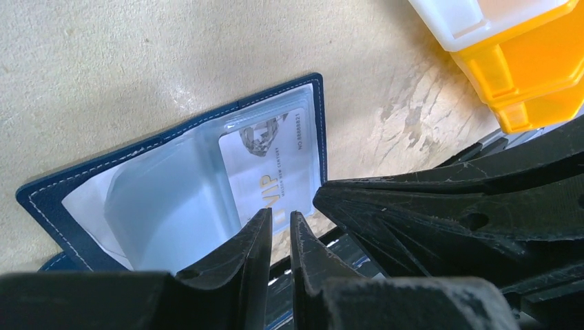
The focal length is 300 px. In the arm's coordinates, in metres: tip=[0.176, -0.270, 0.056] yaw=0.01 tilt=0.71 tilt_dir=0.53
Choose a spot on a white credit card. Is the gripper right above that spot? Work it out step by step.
White credit card: at (268, 165)
Going straight down, the gripper lands at: (243, 182)
Error right in the picture ≈ 0.017 m
Error up in the picture ≈ 0.006 m
Picture right, in the arm's axes = (cos(yaw), sin(yaw)) = (cos(0.01), sin(0.01)) = (1.000, 0.010)
Picture up, in the arm's axes = (-sin(yaw), cos(yaw)) = (-0.010, 1.000)
Move = error right × picture right + error up × picture up = 0.017 × (1.000, 0.010) + 0.006 × (-0.010, 1.000) = (0.017, 0.006) m
Target = tip + move = (0.176, -0.270) + (0.017, 0.006) = (0.193, -0.264) m
Distance to move = √(0.017² + 0.006²) = 0.018 m
Lined up (within 0.02 m)? 0.018 < 0.02, so yes
